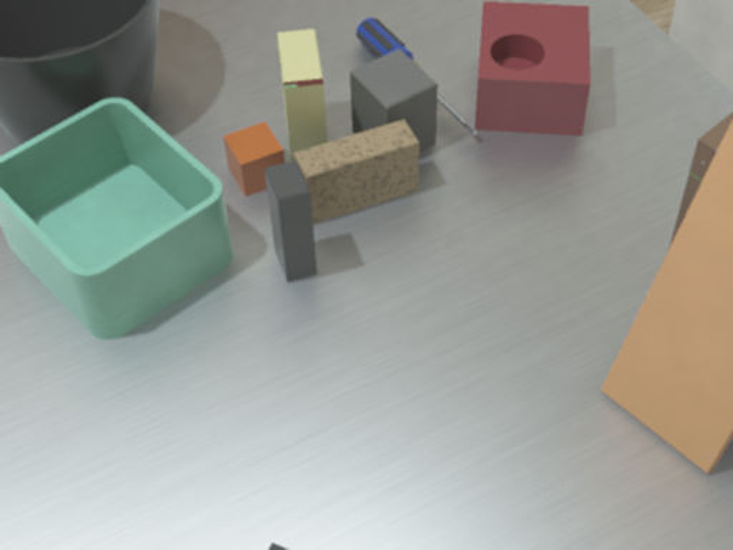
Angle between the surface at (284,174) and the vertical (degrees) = 90°
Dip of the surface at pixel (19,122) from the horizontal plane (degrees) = 77°
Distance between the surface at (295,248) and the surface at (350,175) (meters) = 0.058 m
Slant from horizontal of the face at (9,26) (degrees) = 77°
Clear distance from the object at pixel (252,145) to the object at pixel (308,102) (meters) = 0.006 m
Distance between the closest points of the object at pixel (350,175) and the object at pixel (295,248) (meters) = 0.014 m
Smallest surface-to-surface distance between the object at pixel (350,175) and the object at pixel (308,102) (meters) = 0.017 m
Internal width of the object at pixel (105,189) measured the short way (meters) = 0.086 m
